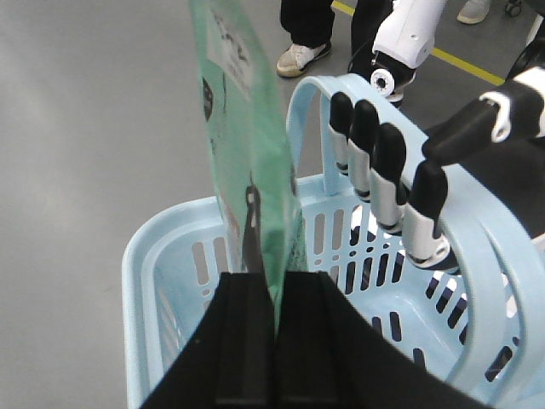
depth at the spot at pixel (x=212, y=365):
78 millimetres
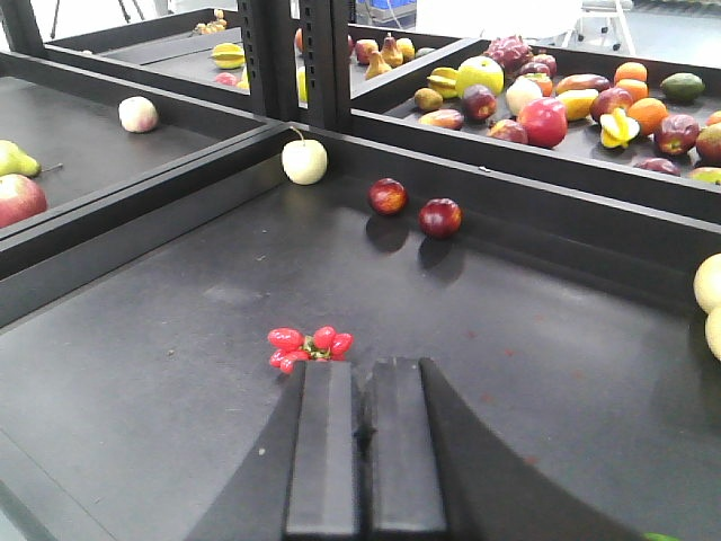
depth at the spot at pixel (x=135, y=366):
603 millimetres
